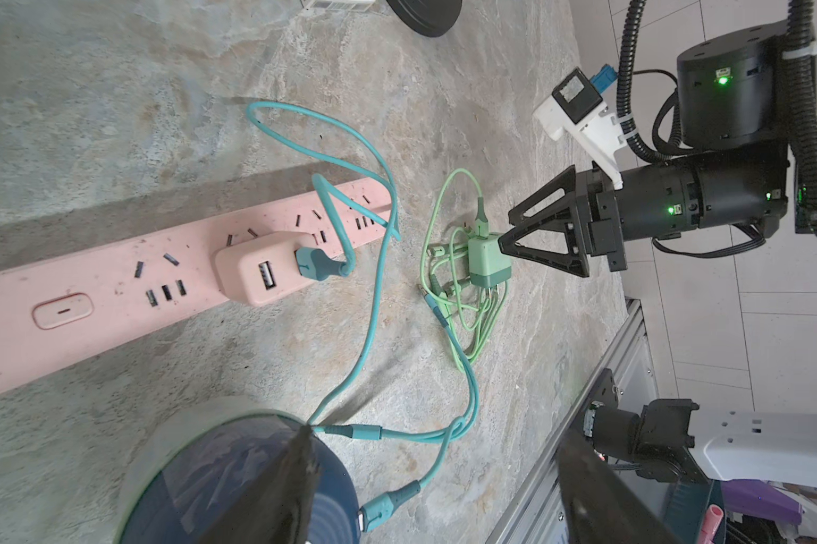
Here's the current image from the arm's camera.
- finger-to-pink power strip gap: 0.168 m
